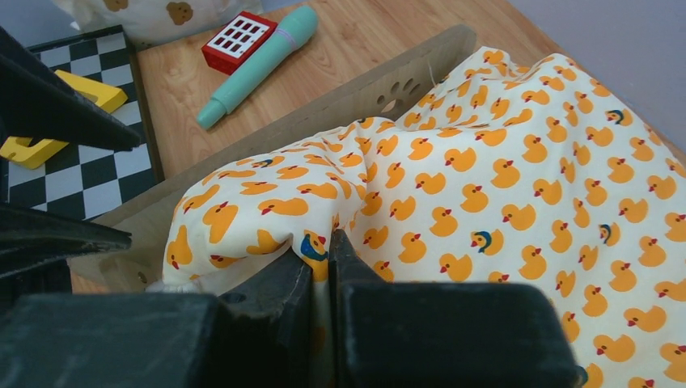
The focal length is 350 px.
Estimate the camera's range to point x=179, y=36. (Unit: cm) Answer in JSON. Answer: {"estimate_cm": 52.9}
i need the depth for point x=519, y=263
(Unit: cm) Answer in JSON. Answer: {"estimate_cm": 19.2}
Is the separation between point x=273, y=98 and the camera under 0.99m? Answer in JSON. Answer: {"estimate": true}
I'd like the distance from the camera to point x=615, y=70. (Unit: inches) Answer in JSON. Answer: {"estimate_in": 18.3}
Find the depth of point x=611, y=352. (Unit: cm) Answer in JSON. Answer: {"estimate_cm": 19.2}
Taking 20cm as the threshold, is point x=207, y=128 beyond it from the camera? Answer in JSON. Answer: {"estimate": true}
